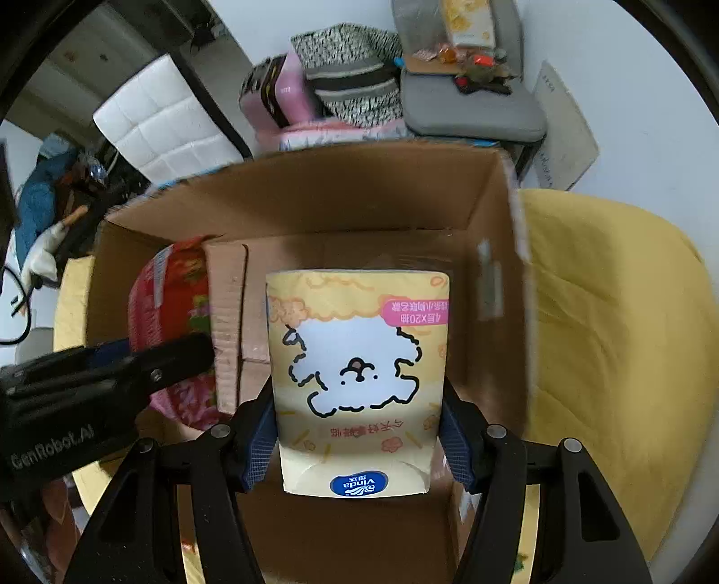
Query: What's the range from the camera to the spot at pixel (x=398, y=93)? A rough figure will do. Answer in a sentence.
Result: Relative to the camera, the spot at pixel (x=398, y=93) sits at a depth of 57 centimetres.
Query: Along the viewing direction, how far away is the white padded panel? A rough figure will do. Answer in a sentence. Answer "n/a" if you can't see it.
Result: Seen from the camera, the white padded panel lies at a depth of 43 centimetres.
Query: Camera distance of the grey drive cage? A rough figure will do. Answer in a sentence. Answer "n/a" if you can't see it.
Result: n/a
